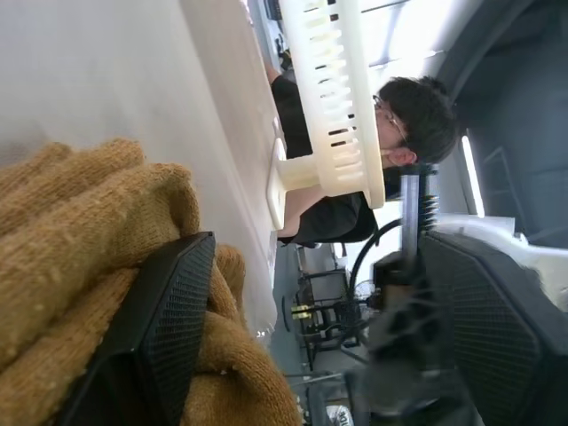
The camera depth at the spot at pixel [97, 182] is 7.1 cm.
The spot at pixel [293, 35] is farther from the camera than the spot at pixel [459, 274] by 18.4 cm.
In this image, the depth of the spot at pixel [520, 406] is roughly 6.0 cm.
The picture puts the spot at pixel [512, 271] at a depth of 6.9 cm.
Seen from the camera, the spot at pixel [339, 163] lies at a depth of 34.0 cm.
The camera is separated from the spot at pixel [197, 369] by 8.5 cm.
